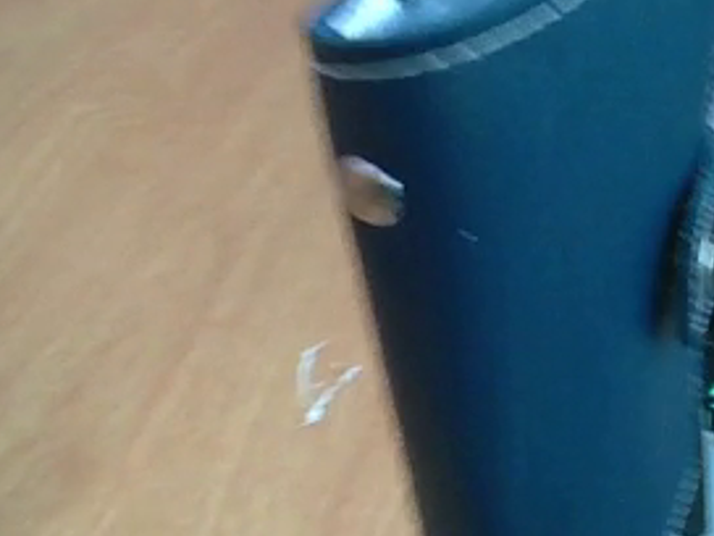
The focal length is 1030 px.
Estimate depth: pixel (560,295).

4.5 inches.

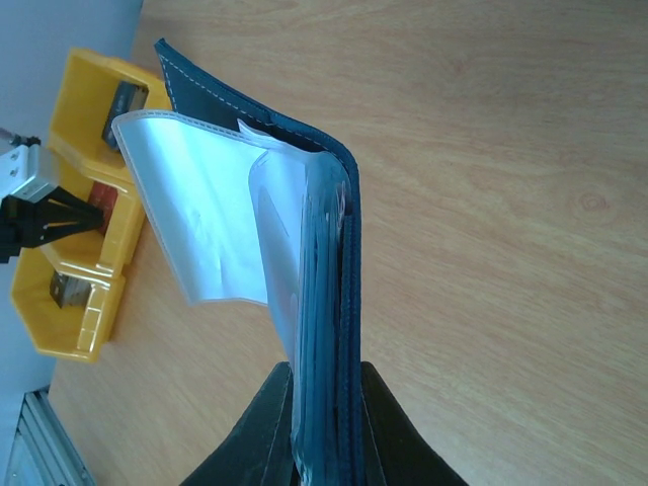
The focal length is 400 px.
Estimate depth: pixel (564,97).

9.2 inches.

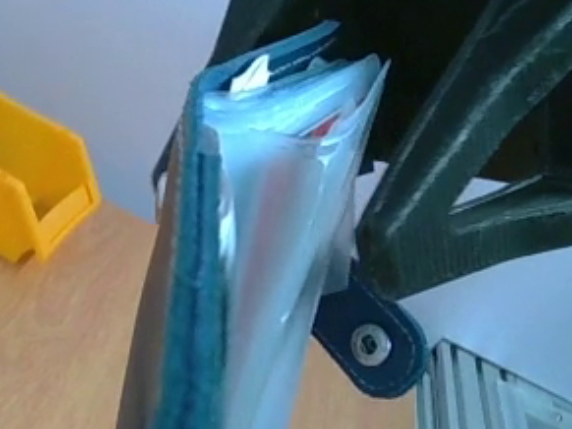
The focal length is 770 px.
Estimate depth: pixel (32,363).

21.1 inches.

